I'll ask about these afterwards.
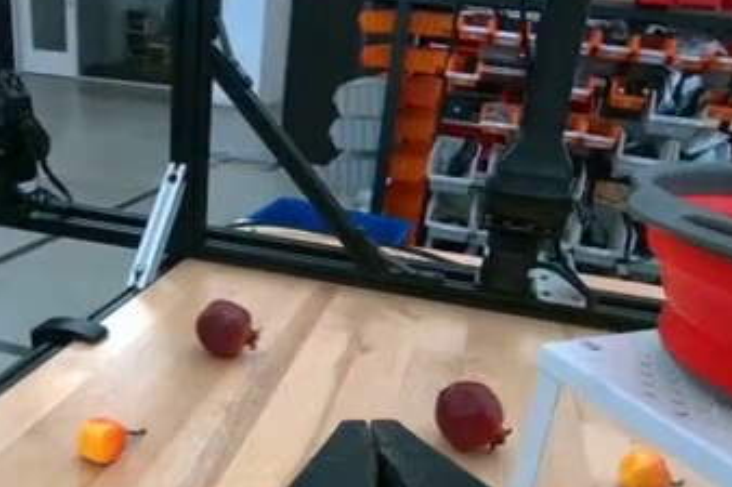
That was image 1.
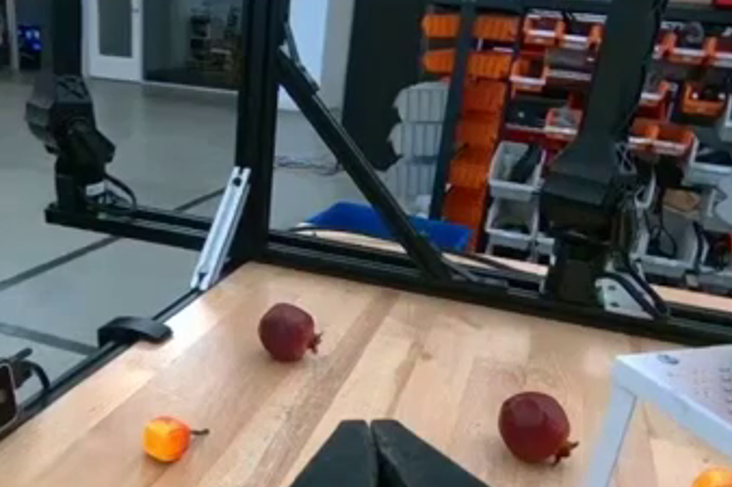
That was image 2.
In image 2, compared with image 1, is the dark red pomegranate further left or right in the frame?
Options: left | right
left
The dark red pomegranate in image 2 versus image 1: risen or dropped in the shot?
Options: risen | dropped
risen
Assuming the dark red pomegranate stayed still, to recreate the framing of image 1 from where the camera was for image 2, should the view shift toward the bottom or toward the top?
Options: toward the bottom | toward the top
toward the top
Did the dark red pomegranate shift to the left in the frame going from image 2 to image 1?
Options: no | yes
no
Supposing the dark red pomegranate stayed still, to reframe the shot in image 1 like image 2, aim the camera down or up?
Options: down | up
down
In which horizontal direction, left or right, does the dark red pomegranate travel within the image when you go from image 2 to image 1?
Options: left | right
right
